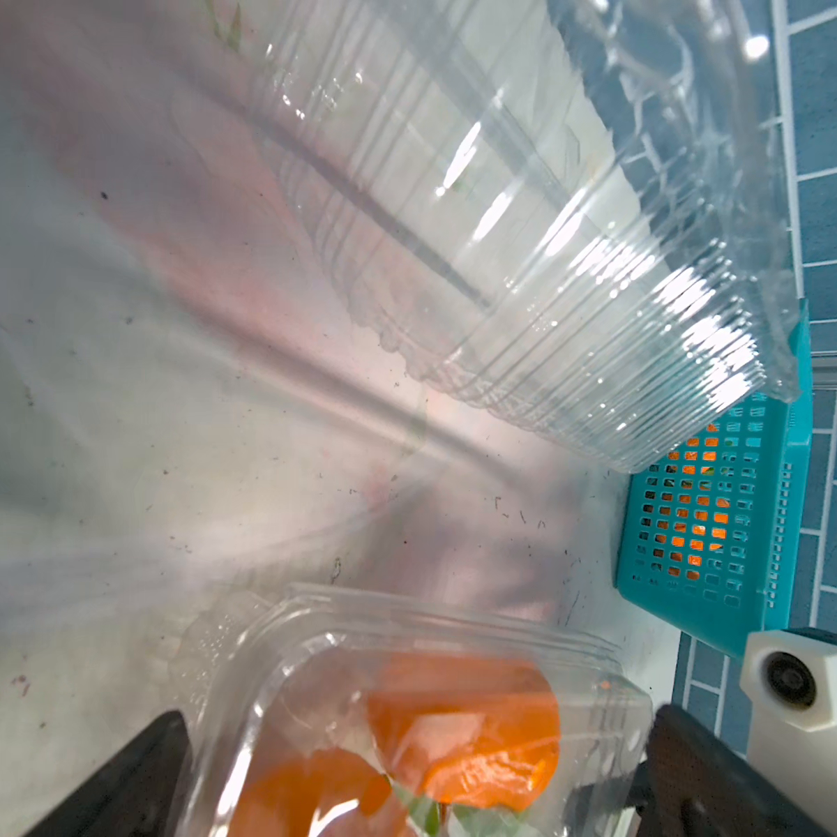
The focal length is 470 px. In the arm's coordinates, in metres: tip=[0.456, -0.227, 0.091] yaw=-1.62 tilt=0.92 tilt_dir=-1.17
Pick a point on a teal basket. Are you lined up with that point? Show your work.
Teal basket: at (707, 562)
Going straight down, the gripper lands at: (234, 603)
Gap right in the image ≈ 0.318 m
Gap up in the image ≈ -0.058 m (as if seen from straight overhead; perspective puts the point's pixel above the landing spot)
Image right, in the arm's axes = (cos(yaw), sin(yaw)) = (cos(-1.62), sin(-1.62)) = (-0.049, -0.999)
Image up, in the arm's axes = (-sin(yaw), cos(yaw)) = (0.999, -0.049)
Move = gap right × image right + gap up × image up = 0.318 × (-0.049, -0.999) + (-0.058) × (0.999, -0.049) = (-0.074, -0.315) m
Target = tip + move = (0.456, -0.227) + (-0.074, -0.315) = (0.382, -0.542) m
Length of the move = √((-0.074)² + (-0.315)²) = 0.324 m
Lined up (within 0.02 m)? 0.324 ≥ 0.02, so no
